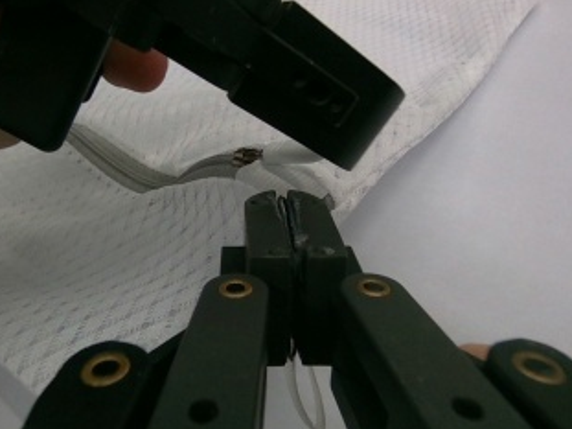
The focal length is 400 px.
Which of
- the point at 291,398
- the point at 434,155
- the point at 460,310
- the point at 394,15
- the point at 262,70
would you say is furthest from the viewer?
the point at 394,15

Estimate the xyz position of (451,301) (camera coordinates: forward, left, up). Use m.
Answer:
(0.142, -0.057, -0.030)

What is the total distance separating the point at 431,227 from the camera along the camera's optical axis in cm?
16.3

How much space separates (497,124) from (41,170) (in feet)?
0.741

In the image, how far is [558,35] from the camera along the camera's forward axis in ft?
0.866

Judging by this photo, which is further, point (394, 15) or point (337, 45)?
point (394, 15)

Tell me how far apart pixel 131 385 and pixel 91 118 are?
0.194m

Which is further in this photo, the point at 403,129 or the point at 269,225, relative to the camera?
the point at 403,129

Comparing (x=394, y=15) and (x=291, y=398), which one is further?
(x=394, y=15)

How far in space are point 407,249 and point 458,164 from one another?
5.7 centimetres

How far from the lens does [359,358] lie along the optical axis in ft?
0.211

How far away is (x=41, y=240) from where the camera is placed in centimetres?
16.0

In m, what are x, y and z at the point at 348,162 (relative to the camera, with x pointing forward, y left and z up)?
(0.099, -0.015, 0.013)

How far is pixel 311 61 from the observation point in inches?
3.23

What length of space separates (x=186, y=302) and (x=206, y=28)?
90 millimetres

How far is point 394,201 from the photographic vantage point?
0.173 metres

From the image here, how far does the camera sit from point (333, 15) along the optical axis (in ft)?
0.952

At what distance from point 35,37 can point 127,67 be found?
2.9 cm

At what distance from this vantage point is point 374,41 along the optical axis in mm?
264

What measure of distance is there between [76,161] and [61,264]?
0.061 m

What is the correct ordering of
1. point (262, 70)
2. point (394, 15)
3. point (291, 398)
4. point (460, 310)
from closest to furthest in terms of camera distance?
point (262, 70)
point (291, 398)
point (460, 310)
point (394, 15)

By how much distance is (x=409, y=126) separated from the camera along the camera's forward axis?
0.654 feet

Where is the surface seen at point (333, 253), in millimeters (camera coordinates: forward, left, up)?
(79, -9, -8)
